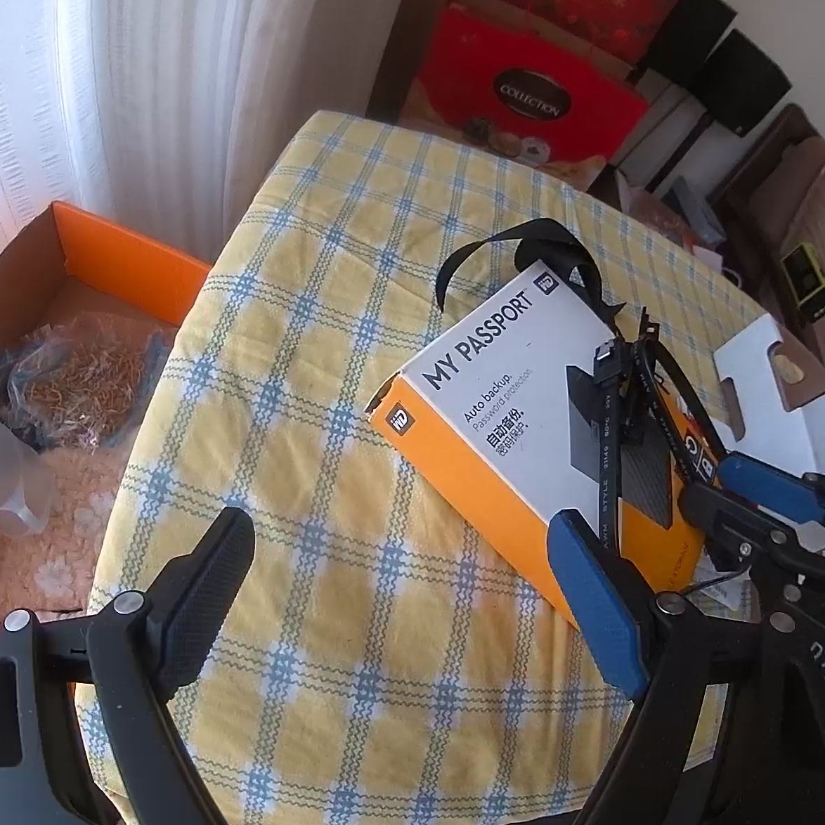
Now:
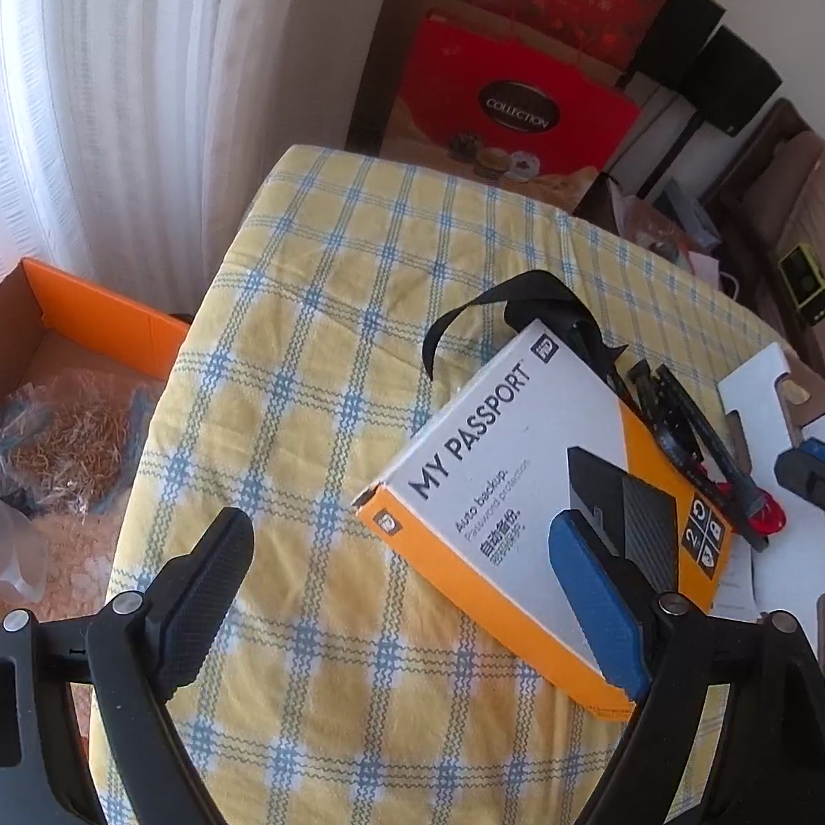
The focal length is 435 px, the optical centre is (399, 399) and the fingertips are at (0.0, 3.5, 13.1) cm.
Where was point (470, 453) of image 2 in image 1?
[477, 357]
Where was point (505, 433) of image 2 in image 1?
[509, 345]
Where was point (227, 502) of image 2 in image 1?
[246, 405]
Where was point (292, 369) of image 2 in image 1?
[314, 294]
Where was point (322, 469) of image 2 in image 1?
[337, 380]
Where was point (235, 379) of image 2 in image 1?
[261, 297]
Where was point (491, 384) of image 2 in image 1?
[497, 304]
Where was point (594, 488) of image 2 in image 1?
[591, 406]
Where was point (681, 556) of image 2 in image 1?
[675, 484]
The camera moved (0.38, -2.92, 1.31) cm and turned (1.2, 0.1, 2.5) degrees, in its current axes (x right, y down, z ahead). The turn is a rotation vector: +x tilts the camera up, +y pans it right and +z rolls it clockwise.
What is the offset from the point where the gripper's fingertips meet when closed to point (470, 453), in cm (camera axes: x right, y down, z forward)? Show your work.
Match in image 1: (477, 357)
Lens distortion: small
With the camera's turn undone = (477, 357) rotated by (-1.2, -0.1, -2.5) degrees = (474, 363)
Parallax in y = 363 - 453 = -90 px
Pixels from centre = 363 - 399 = -36 px
Depth = (focal length × move down - pixels from centre × move ahead) / parallax = (435 × (-2.92) - (-36) × 1.31) / (-90) = (-1270.2 - (-47.16)) / (-90) = -1223.04 / (-90) = 13.6 cm
Right of the camera = (x - centre x) × depth / focal length = (470 - 399) × 13.6 / 435 = 2.2 cm
Down from the camera = (y - centre y) × depth / focal length = (453 - 399) × 13.6 / 435 = 1.7 cm
From the fingertips = (right, down, depth) - fingertips = (2.2, 1.7, 13.6) - (0.0, 3.5, 13.1) = (2.2, -1.8, 0.5) cm
Between the fingers? maybe
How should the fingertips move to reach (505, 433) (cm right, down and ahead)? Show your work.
Match in image 1: (509, 345)
Lens distortion: small
With the camera's turn undone = (509, 345) rotated by (-1.2, -0.1, -2.5) degrees = (506, 350)
Parallax in y = 350 - 433 = -83 px
Pixels from centre = 350 - 399 = -49 px
Depth = (focal length × move down - pixels from centre × move ahead) / parallax = (435 × (-2.92) - (-49) × 1.31) / (-83) = (-1270.2 - (-64.19)) / (-83) = -1206.01 / (-83) = 14.5 cm
Right of the camera = (x - centre x) × depth / focal length = (505 - 399) × 14.5 / 435 = 3.5 cm
Down from the camera = (y - centre y) × depth / focal length = (433 - 399) × 14.5 / 435 = 1.1 cm
From the fingertips = (right, down, depth) - fingertips = (3.5, 1.1, 14.5) - (0.0, 3.5, 13.1) = (3.5, -2.4, 1.4) cm
Between the fingers? no
